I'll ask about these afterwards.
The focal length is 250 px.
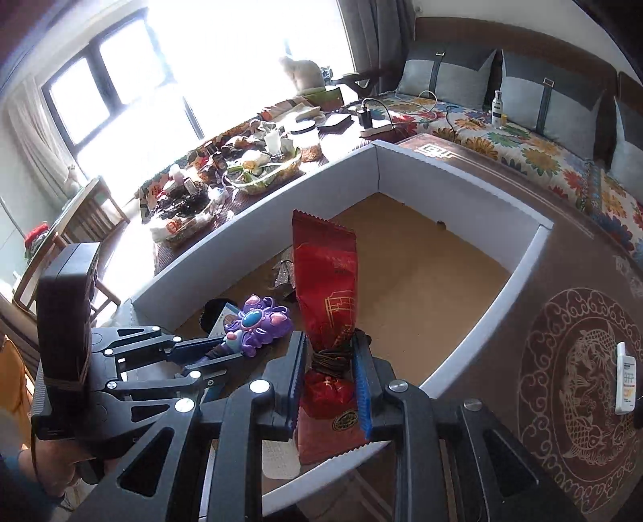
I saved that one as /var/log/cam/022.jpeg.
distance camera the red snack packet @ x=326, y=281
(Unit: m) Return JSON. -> {"estimate_m": 0.117}
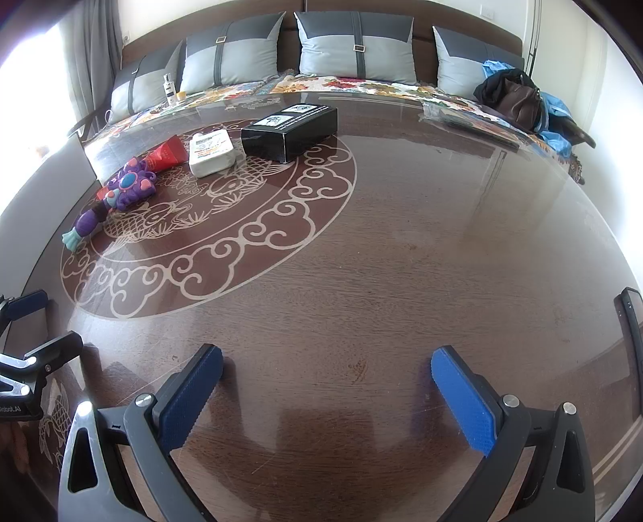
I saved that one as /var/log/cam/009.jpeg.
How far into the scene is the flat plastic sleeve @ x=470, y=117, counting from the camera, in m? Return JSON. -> {"estimate_m": 0.347}
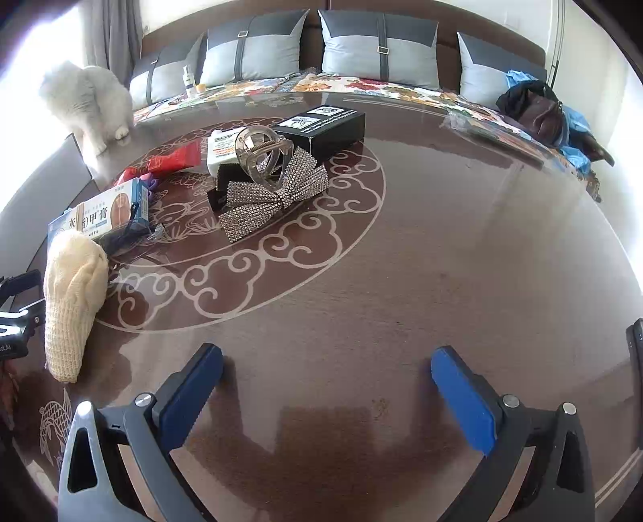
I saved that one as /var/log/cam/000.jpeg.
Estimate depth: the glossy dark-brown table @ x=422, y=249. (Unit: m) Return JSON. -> {"estimate_m": 0.154}
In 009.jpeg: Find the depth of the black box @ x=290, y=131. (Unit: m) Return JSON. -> {"estimate_m": 0.196}
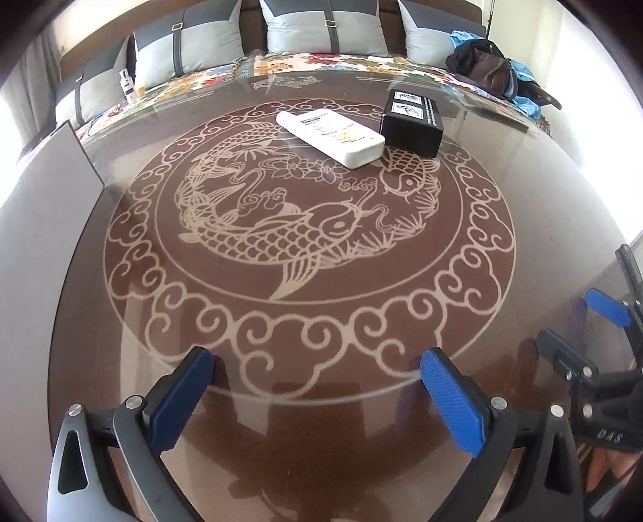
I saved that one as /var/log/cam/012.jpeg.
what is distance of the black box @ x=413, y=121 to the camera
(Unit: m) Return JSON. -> {"estimate_m": 0.172}
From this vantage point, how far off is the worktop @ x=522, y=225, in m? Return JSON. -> {"estimate_m": 0.159}
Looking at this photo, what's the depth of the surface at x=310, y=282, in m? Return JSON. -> {"estimate_m": 0.134}
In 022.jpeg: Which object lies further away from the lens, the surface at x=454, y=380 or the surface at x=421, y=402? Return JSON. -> {"estimate": "surface at x=454, y=380"}
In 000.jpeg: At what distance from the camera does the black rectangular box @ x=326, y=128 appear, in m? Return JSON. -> {"estimate_m": 0.194}
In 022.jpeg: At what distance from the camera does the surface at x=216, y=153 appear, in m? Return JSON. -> {"estimate_m": 0.710}
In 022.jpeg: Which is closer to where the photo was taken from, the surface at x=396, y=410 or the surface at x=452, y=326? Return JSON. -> {"estimate": "surface at x=396, y=410"}
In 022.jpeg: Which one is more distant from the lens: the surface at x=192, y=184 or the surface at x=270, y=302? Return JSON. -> {"estimate": "surface at x=192, y=184"}
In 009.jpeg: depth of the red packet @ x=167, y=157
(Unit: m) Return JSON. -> {"estimate_m": 0.217}
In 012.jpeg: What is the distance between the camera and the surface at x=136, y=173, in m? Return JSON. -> {"estimate_m": 0.199}
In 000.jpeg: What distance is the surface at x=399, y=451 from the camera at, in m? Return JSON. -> {"estimate_m": 0.086}
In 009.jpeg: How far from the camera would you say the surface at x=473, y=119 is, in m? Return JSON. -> {"estimate_m": 0.343}
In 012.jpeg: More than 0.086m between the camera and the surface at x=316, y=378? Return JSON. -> {"estimate": true}
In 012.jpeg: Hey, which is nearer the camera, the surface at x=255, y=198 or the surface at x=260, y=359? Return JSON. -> {"estimate": "surface at x=260, y=359"}
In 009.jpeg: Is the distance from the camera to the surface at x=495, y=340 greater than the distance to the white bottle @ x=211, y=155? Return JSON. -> {"estimate": false}
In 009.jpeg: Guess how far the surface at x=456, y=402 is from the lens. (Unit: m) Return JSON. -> {"estimate_m": 0.079}
